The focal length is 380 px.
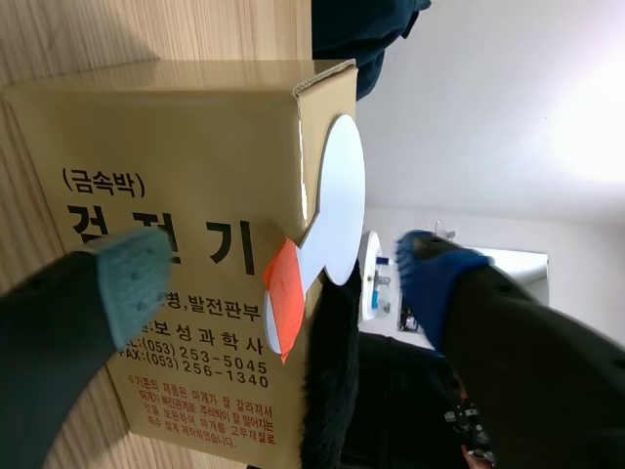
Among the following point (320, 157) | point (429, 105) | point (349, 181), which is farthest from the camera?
point (429, 105)

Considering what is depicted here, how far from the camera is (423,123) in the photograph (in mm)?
1697

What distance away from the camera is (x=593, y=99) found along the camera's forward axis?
136.8 centimetres

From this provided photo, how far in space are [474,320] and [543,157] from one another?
78.82 inches

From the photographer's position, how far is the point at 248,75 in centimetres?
13.5

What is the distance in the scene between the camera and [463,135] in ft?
5.665

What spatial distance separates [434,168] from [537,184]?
549 millimetres

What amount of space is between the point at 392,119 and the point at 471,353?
1732mm

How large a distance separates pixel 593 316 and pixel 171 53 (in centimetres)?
275.5

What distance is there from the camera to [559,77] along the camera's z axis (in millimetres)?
1309

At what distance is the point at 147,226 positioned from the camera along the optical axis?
0.442 ft

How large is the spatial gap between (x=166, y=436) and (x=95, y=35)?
194mm

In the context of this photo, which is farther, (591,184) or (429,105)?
(591,184)

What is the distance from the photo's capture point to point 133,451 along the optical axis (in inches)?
8.33

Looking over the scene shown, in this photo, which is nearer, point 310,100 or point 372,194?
point 310,100

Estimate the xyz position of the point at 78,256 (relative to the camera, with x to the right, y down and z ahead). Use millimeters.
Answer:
(-56, 6, 88)

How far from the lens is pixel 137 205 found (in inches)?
5.18

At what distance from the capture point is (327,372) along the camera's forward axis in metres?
0.146

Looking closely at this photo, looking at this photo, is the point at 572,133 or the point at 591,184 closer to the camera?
the point at 572,133

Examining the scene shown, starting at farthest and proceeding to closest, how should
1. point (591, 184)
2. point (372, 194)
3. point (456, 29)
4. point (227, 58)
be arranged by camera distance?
point (372, 194)
point (591, 184)
point (456, 29)
point (227, 58)

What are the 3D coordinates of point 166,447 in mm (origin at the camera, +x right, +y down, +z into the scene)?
(-99, 140, 245)

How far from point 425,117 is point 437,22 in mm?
501

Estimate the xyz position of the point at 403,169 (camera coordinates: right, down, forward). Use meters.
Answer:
(0.471, -0.348, 2.120)
